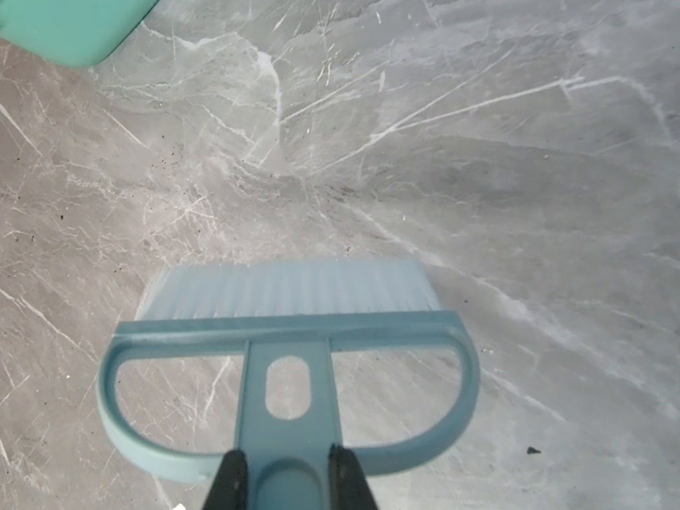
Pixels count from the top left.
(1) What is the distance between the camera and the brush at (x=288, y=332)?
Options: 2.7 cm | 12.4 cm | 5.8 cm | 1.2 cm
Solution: 12.4 cm
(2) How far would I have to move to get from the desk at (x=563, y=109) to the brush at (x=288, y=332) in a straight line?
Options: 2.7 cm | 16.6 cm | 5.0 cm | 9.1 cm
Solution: 16.6 cm
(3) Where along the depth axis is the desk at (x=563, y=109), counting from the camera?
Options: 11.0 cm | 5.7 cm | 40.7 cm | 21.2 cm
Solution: 21.2 cm
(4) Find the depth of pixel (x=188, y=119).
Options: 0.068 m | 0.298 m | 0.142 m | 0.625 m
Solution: 0.298 m
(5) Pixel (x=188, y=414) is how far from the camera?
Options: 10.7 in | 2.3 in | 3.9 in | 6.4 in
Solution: 10.7 in
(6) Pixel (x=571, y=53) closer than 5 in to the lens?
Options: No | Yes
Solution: No
